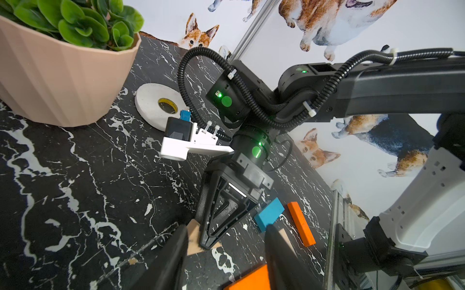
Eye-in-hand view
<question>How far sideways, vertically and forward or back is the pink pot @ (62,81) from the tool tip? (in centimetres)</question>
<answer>15.5 cm left, 6.6 cm up and 9.8 cm forward.</answer>
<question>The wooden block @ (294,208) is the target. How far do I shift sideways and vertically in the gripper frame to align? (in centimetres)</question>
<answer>15.9 cm right and 22.2 cm down.</answer>
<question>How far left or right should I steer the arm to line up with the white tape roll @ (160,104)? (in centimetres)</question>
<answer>13.7 cm left.</answer>
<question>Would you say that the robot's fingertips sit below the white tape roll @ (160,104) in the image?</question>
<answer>Yes.</answer>
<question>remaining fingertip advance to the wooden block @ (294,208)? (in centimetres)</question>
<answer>21.4 cm.</answer>
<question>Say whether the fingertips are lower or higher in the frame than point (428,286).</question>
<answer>Higher.</answer>
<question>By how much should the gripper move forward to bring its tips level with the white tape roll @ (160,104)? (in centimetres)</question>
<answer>26.7 cm.</answer>
